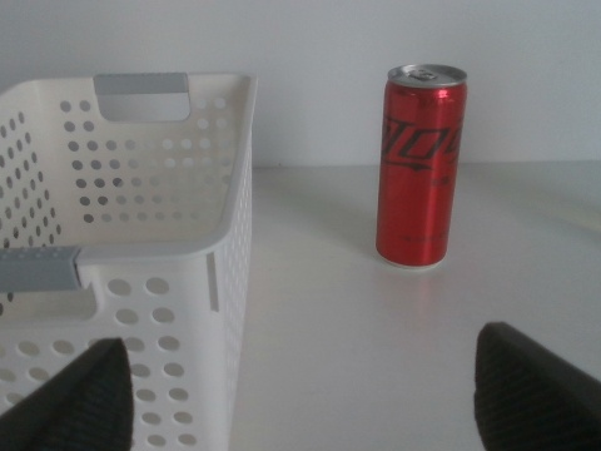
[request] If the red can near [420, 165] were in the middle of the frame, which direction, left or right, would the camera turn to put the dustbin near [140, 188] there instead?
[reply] Left
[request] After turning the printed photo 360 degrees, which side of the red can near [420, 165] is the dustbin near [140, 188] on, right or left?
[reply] Left
